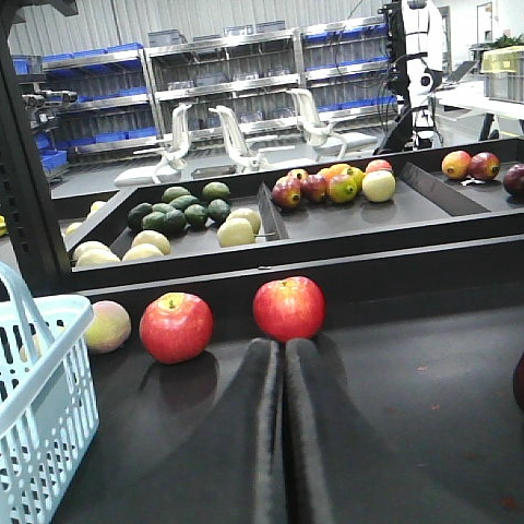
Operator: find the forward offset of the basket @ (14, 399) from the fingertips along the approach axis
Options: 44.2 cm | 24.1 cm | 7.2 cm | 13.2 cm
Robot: 24.1 cm
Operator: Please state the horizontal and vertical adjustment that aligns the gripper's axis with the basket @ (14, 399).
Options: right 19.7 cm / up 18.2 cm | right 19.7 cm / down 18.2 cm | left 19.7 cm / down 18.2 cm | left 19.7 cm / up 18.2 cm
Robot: left 19.7 cm / down 18.2 cm
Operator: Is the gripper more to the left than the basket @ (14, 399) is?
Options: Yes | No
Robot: No
